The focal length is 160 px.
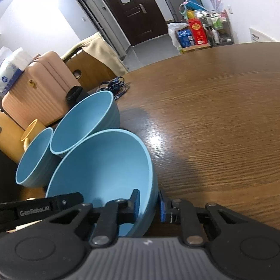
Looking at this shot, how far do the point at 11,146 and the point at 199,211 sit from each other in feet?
2.003

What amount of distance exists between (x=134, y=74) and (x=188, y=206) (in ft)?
1.551

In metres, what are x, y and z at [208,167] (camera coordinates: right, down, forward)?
(0.086, 0.034, 0.185)

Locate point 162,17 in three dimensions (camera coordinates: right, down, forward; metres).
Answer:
(0.556, -3.427, 3.469)

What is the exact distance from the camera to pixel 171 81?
35.7cm

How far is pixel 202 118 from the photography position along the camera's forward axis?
24.2 centimetres

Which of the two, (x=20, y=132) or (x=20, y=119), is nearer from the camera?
(x=20, y=132)

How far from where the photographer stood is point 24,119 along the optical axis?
1.747 ft

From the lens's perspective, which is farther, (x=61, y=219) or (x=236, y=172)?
(x=236, y=172)

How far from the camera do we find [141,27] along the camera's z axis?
3744mm

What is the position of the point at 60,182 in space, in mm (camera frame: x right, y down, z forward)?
(-102, 52, 182)

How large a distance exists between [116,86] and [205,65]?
24.9 centimetres

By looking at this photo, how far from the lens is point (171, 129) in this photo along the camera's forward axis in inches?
10.12

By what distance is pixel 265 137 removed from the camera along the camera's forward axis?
0.552ft

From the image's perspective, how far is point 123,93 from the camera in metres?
0.422

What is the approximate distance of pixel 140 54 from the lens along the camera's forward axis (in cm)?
336.2

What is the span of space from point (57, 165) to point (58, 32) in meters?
2.795

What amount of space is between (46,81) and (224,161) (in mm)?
516

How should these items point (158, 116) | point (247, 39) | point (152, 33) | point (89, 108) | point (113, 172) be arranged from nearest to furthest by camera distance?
point (113, 172) → point (158, 116) → point (89, 108) → point (247, 39) → point (152, 33)

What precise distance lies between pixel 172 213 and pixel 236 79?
0.303m

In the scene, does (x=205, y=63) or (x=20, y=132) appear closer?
(x=205, y=63)

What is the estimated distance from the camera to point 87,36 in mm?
2374

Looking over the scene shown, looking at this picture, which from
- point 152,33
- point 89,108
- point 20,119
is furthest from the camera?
point 152,33
